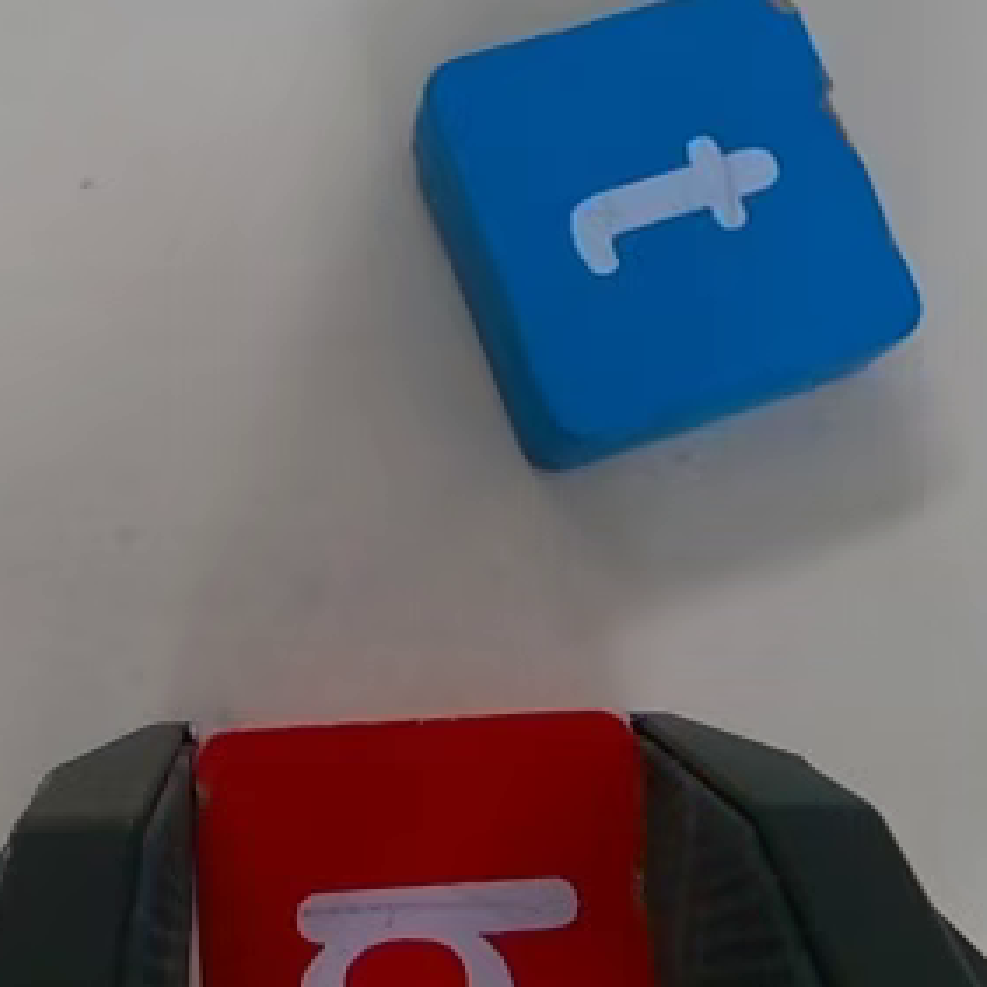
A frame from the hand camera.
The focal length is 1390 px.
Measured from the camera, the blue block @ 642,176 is 10.3 centimetres away.
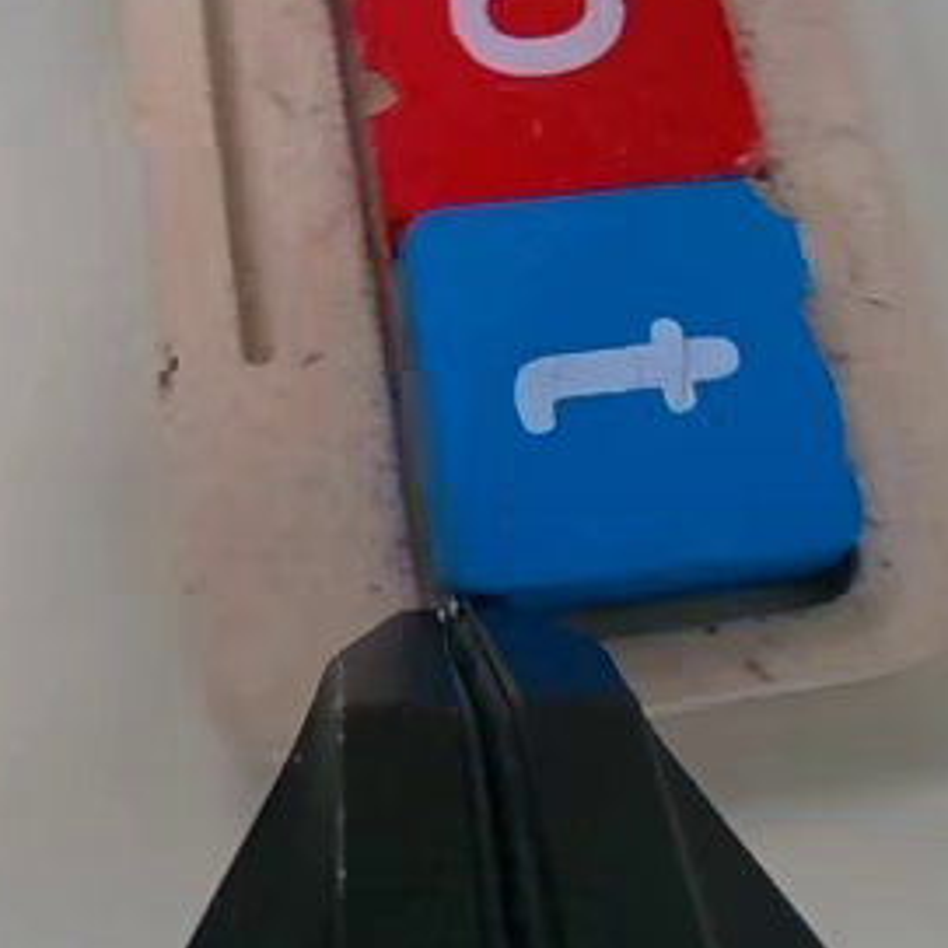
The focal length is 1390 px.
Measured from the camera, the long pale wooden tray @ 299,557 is 10.6 centimetres away.
